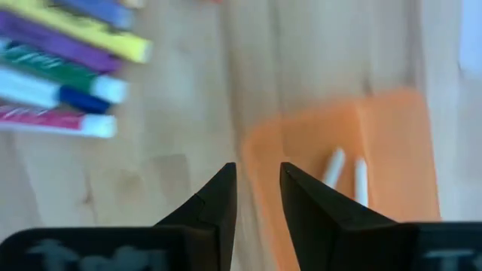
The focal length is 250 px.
Is the arm lined up on the long yellow marker seen at column 129, row 46, give or take 50 mm? Answer yes or no.
=> No.
Fingertips to the pale purple marker seen at column 27, row 32: how far? (in mm)
=> 200
which direction should the robot hand go, and how much, to face the blue cap seen at column 76, row 98 straight on
(in mm) Use signs: + is left and down.
=> (139, -15)
